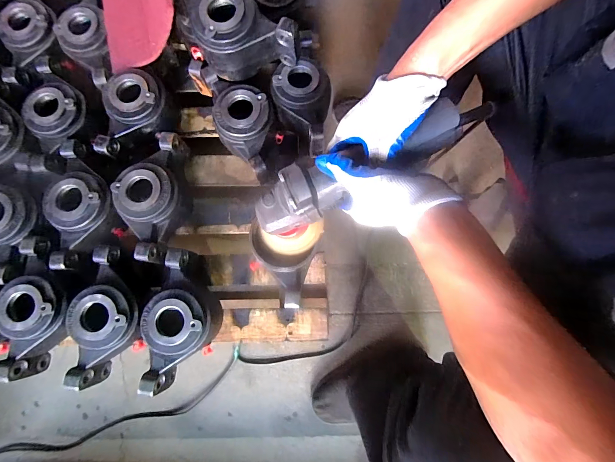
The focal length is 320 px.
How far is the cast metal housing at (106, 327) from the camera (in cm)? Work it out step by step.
Opposite edges: (100, 245), (96, 384)
True size ≈ 23.5 cm
Apparent size = √((100 - 96)² + (384 - 245)²) = 139 px
Distance = focal length × true size / apparent size = 320 × 23.5 / 139 = 54.1 cm
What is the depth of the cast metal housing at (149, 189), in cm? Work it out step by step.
Opposite edges: (160, 132), (157, 263)
True size ≈ 23.6 cm
Apparent size = √((160 - 157)² + (263 - 132)²) = 131 px
Distance = focal length × true size / apparent size = 320 × 23.6 / 131 = 57.6 cm
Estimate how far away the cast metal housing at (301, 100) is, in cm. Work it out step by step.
Opposite edges: (292, 65), (317, 154)
True size ≈ 17.1 cm
Apparent size = √((317 - 292)² + (154 - 65)²) = 92 px
Distance = focal length × true size / apparent size = 320 × 17.1 / 92 = 59.5 cm
